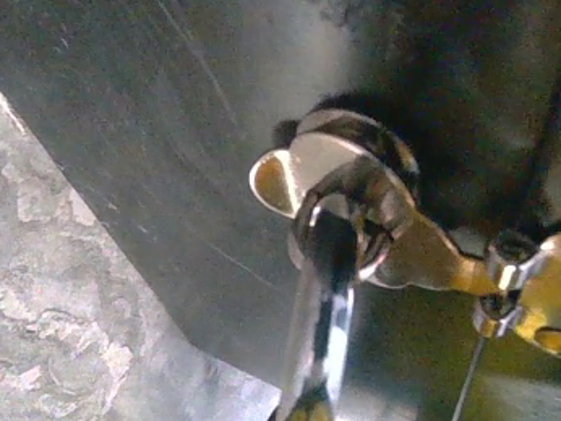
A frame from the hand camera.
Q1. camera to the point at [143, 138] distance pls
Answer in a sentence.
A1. The range from the camera to the point at [143, 138] is 91 mm.

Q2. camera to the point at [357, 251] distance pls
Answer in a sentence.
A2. The range from the camera to the point at [357, 251] is 69 mm.

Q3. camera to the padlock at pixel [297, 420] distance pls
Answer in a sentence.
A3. The range from the camera to the padlock at pixel [297, 420] is 66 mm.

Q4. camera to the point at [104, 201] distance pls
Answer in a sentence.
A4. The range from the camera to the point at [104, 201] is 110 mm.

